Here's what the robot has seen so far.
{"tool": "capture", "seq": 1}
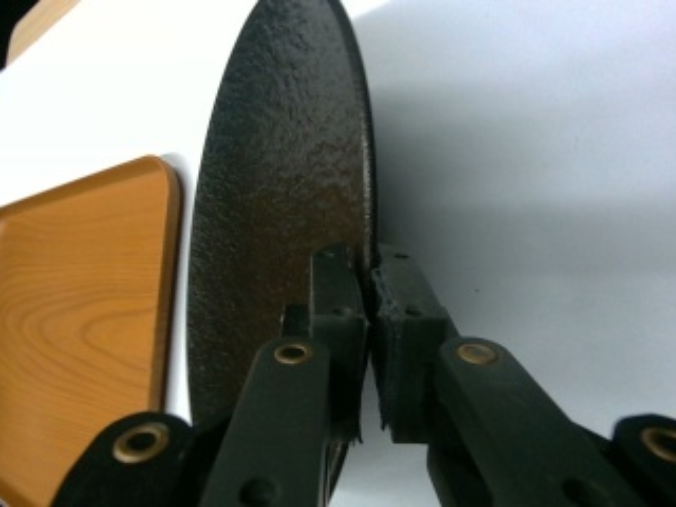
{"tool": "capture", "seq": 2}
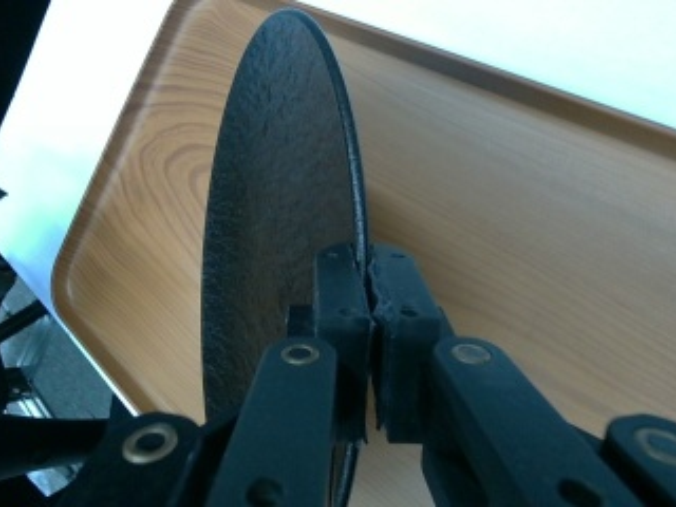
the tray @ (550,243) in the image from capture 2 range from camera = 19.7cm.
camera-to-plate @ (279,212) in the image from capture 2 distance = 17.9cm.
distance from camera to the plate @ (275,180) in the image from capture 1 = 18.1cm.
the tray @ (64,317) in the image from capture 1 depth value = 36.5cm.
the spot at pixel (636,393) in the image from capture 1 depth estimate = 13.7cm.
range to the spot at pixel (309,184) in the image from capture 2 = 15.6cm.
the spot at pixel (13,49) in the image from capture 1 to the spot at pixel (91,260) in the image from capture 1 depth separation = 25.2cm.
